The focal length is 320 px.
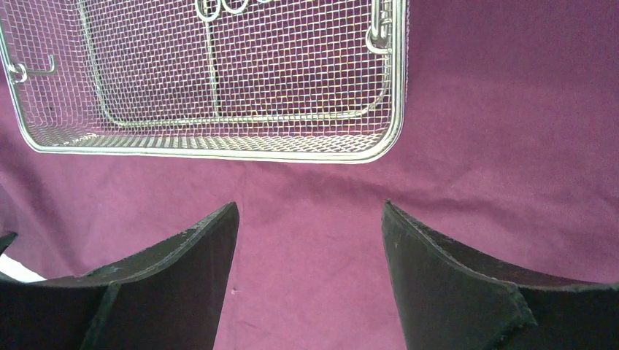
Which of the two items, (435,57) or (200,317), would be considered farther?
(435,57)

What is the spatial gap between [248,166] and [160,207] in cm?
13.1

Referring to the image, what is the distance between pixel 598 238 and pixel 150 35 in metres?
0.386

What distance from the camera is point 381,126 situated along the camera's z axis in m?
0.231

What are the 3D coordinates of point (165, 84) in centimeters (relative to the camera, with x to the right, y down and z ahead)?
(-14.1, -8.7, 30.0)

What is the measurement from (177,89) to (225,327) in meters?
0.260

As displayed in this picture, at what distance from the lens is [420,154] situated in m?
0.225

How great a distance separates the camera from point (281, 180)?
0.276 meters

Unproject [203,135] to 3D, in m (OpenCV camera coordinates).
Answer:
(-0.102, -0.037, 0.294)

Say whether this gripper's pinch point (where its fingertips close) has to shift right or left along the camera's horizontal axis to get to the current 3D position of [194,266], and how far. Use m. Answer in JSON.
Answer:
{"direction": "left", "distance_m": 0.033}

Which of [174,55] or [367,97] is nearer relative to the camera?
[367,97]

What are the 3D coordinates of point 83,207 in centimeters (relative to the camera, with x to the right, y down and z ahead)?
(-29.4, 4.2, 40.0)

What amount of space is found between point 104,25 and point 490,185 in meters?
0.376

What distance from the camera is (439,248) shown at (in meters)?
0.090

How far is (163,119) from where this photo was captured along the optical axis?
0.312m

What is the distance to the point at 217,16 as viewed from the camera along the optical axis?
257mm

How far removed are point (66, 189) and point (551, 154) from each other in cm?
51.7

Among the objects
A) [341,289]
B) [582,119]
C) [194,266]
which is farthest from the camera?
[341,289]

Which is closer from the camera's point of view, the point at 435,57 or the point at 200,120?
the point at 435,57

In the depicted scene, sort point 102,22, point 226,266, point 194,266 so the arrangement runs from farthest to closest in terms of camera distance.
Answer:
point 102,22, point 226,266, point 194,266

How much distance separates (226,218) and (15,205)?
1.737 feet

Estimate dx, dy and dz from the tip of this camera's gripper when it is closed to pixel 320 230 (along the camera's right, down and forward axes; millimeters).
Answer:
(9, 31, 123)

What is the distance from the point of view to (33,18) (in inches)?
11.43

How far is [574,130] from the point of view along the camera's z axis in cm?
18.7

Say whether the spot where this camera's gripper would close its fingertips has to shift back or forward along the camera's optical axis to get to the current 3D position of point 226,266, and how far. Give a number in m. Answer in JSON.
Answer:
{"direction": "back", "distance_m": 0.022}

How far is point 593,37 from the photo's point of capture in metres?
0.174

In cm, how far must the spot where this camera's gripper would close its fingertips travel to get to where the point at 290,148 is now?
6.5
